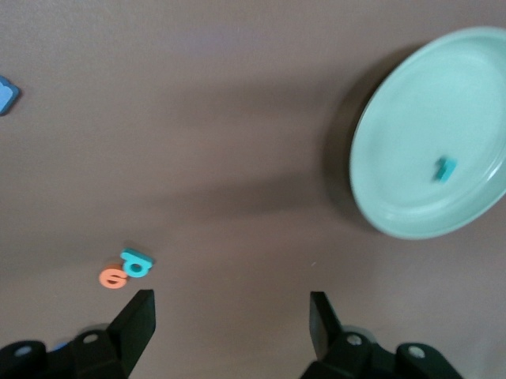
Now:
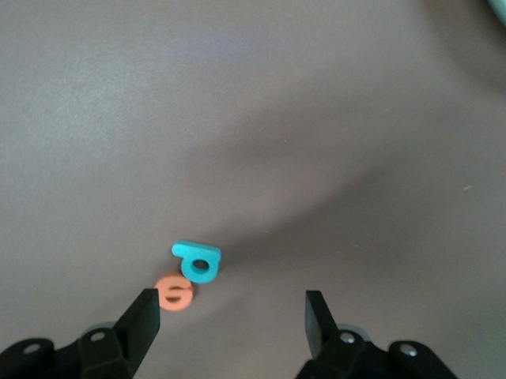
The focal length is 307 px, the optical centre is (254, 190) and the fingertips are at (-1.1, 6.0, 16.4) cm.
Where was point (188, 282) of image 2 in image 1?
[125, 275]
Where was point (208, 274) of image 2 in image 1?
[140, 273]
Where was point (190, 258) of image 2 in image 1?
[131, 262]
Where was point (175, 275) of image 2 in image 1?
[118, 268]
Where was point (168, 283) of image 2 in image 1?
[111, 272]
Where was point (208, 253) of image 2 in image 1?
[143, 262]
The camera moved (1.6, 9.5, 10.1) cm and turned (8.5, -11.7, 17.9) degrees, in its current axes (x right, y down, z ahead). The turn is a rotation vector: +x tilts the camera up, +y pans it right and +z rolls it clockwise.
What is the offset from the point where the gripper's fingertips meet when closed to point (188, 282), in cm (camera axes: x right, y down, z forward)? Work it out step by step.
In image 1: (125, 275)
Lens distortion: small
Corrected for the turn = (125, 275) rotated by (-8.5, 11.7, -17.9) degrees = (226, 347)
Shift in y = 347 - 282 = 65 px
Pixels from centre = 347 - 190 = 157 px
Depth = (focal length · move down - pixels from centre · move ahead) / shift = (307 · 9.5 - 157 · 10.1) / 65 = (2916.5 - 1585.7) / 65 = 1330.8 / 65 = 20.5 cm
Right of the camera = (x - centre x) · depth / focal length = (188 - 254) · 20.5 / 307 = -4.4 cm
Down from the camera = (y - centre y) · depth / focal length = (282 - 190) · 20.5 / 307 = 6.1 cm
Offset = (right, down, depth) - fingertips = (-4.4, 6.1, 20.5) - (-1.1, 6.0, 16.4) = (-3.3, 0.1, 4.1) cm
Between the fingers? no
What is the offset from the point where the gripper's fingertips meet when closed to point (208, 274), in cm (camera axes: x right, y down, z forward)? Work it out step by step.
In image 1: (140, 273)
Lens distortion: small
Corrected for the turn = (140, 273) rotated by (-8.5, 11.7, -17.9) degrees = (240, 341)
Shift in y = 341 - 274 = 67 px
Pixels from centre = 341 - 190 = 151 px
Depth = (focal length · move down - pixels from centre · move ahead) / shift = (307 · 9.5 - 151 · 10.1) / 67 = (2916.5 - 1525.1) / 67 = 1391.4 / 67 = 20.8 cm
Right of the camera = (x - centre x) · depth / focal length = (208 - 254) · 20.8 / 307 = -3.1 cm
Down from the camera = (y - centre y) · depth / focal length = (274 - 190) · 20.8 / 307 = 5.7 cm
Offset = (right, down, depth) - fingertips = (-3.1, 5.7, 20.8) - (-1.1, 6.0, 16.4) = (-2.0, -0.3, 4.4) cm
Between the fingers? no
